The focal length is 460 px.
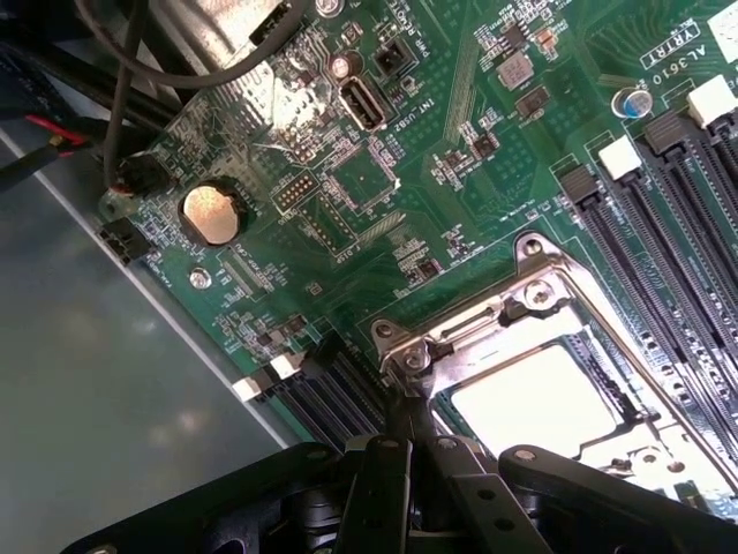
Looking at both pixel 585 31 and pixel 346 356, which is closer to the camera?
pixel 585 31

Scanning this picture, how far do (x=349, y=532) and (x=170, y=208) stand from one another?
0.126m

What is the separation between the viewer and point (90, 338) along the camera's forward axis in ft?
0.472

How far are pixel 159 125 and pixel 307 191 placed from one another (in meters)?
0.058

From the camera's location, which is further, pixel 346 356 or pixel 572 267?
pixel 346 356

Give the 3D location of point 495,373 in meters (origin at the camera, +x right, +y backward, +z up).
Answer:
(0.041, -0.145, -0.029)

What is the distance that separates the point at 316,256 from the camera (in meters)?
0.151

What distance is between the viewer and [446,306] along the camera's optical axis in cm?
14.8

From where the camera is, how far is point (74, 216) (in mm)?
157

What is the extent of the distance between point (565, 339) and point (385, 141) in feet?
0.262

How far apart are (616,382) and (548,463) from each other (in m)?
0.057

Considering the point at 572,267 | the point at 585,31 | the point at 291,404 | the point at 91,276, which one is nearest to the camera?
the point at 585,31

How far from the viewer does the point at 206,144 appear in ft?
0.473

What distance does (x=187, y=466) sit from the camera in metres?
0.149

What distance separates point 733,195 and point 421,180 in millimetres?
79

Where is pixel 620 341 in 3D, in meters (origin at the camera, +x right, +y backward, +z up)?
(0.076, -0.136, -0.018)

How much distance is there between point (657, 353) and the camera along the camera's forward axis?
0.136 metres

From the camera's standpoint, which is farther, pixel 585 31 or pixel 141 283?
pixel 141 283

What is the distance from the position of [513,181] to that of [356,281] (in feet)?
0.191

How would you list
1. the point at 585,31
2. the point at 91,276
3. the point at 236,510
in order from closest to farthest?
the point at 236,510, the point at 585,31, the point at 91,276

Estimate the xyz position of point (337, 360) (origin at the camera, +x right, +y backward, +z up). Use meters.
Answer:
(-0.011, -0.162, -0.028)

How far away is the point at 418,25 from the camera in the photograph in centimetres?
11.7

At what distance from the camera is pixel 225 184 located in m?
0.147
